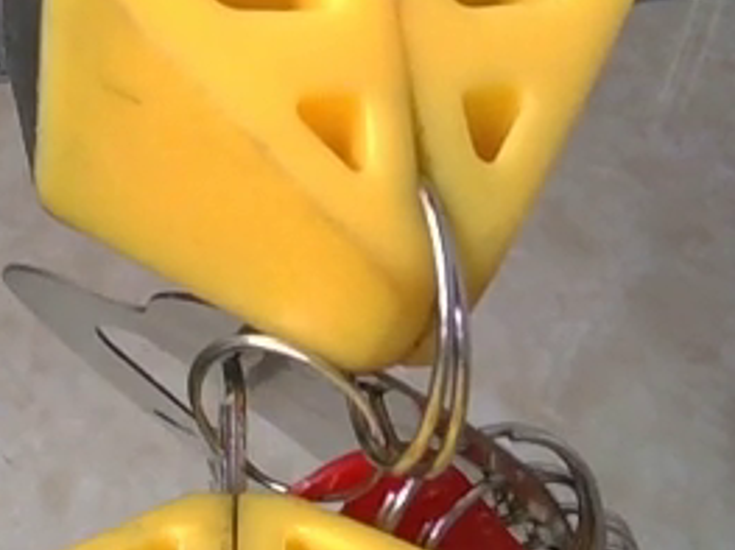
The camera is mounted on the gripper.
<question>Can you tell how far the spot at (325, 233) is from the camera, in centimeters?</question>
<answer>Approximately 8 cm.</answer>
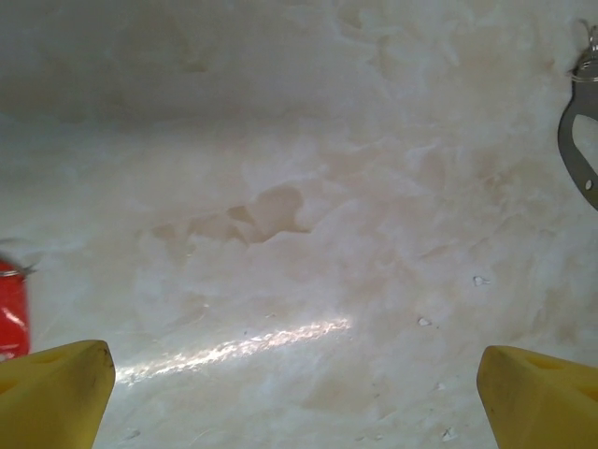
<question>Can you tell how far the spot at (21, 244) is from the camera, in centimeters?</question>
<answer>Approximately 15 cm.</answer>
